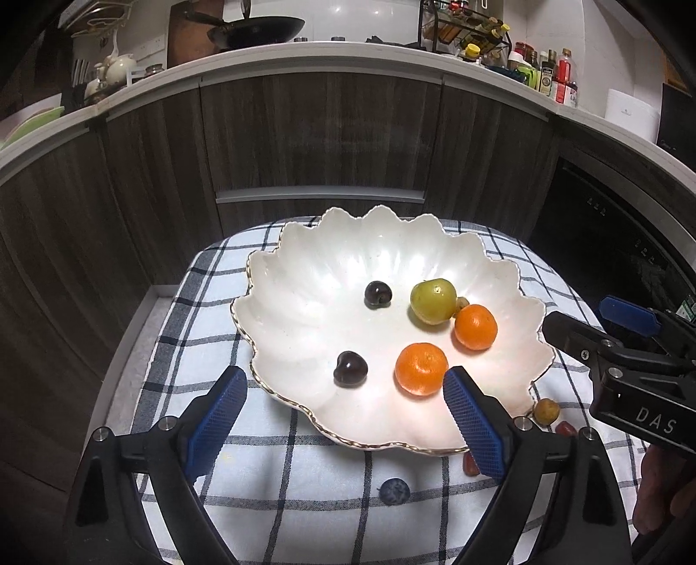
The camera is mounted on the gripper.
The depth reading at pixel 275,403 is 20.8 centimetres.
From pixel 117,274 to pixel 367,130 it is 88.4 centimetres.
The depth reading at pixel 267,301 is 23.5 centimetres.
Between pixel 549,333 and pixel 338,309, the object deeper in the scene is pixel 338,309.
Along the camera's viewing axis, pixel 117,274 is 65.2 centimetres out.
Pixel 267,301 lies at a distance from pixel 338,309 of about 8.0 centimetres.
